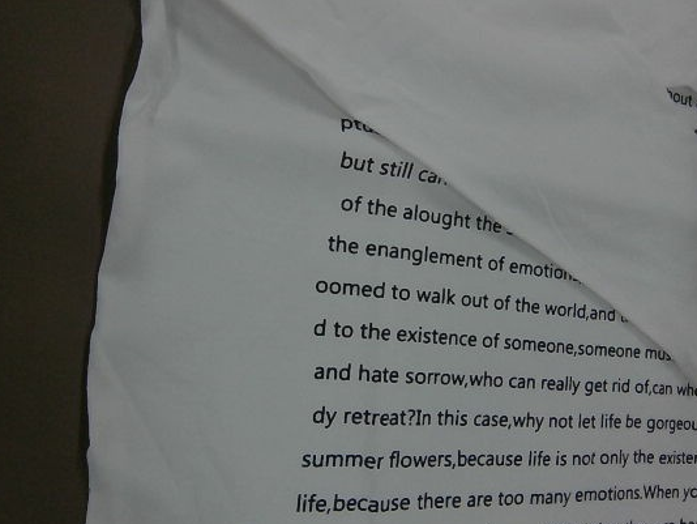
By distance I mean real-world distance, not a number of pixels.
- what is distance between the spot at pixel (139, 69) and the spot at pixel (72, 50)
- 3.0 centimetres.
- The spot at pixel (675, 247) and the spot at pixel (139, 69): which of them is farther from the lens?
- The spot at pixel (675, 247).
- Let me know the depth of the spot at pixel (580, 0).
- 38.5 centimetres.
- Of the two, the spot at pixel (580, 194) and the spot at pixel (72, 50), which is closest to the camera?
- The spot at pixel (72, 50).
